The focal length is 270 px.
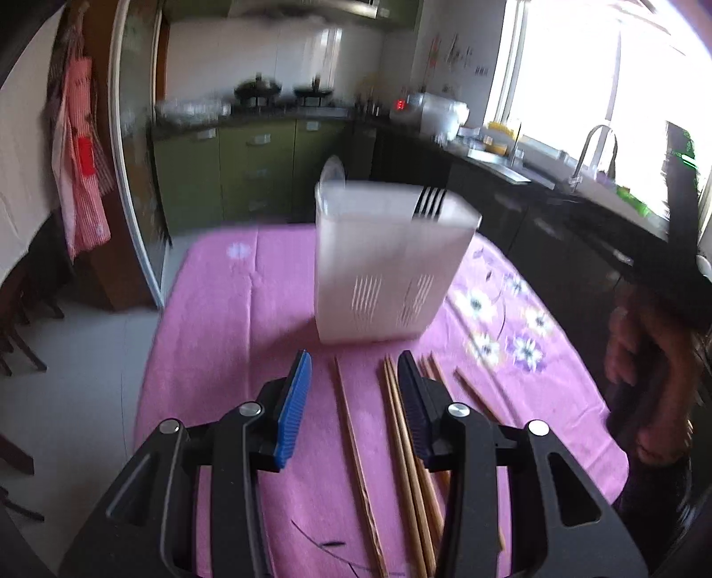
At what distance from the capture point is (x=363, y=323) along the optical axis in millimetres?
285

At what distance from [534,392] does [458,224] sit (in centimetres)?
23.9

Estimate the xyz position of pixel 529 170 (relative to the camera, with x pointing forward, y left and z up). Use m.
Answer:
(1.137, -0.944, 0.648)

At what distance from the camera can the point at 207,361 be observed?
10.13 inches

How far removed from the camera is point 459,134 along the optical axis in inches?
47.97

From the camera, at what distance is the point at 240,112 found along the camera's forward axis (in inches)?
52.85

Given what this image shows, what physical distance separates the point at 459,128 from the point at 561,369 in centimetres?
137.4

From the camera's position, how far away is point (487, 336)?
33.8cm

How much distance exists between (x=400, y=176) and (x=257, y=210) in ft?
3.18

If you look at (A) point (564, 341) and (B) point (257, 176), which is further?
(B) point (257, 176)

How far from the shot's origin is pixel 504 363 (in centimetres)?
30.6

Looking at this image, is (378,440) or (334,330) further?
(334,330)

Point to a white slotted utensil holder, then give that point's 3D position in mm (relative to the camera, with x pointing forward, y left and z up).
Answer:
[383, 267], at (234, -26, 21)

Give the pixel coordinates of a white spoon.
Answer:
(334,169)

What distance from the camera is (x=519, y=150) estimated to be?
1105 mm

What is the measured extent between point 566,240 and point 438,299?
720 mm

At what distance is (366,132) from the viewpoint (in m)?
1.47

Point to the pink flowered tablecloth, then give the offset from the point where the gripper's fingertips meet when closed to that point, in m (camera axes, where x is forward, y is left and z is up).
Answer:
[232,311], offset (0.184, 0.150, 0.010)

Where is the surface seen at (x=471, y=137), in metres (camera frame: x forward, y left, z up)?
(1.194, -0.630, 0.824)

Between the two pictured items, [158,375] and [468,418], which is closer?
[468,418]

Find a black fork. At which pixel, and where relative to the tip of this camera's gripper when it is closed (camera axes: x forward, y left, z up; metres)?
(430, 202), offset (0.129, -0.078, 0.124)
